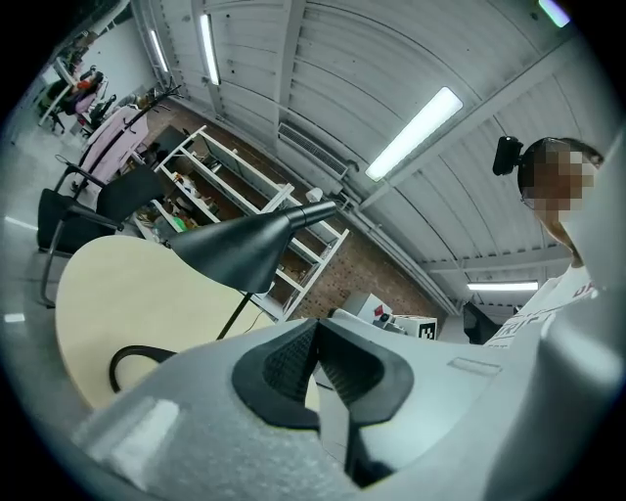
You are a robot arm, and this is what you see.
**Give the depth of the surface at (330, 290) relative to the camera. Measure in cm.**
Around 243.6 cm.

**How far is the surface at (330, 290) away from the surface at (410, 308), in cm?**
Around 188.1 cm, point to point.

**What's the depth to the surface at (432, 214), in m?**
I'd estimate 1.749 m.

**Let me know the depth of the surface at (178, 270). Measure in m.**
I'd say 0.571 m.

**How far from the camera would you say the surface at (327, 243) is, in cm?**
244.2 cm, roughly.

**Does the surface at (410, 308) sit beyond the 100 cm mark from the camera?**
yep

